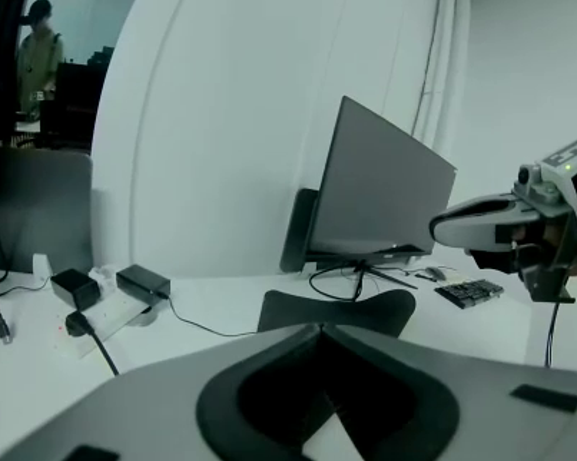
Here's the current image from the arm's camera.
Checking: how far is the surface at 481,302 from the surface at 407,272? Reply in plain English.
That's roughly 32.9 centimeters.
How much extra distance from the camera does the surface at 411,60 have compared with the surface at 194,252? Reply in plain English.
Just about 14.8 centimeters.
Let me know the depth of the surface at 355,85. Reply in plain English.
Approximately 64.1 centimeters.
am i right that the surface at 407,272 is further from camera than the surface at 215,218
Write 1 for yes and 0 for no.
1
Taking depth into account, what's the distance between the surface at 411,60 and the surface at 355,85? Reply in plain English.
Estimated: 42.0 centimeters.
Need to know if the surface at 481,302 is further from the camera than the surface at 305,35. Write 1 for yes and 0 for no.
1
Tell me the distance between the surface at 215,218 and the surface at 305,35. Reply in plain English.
They're about 59.9 centimeters apart.
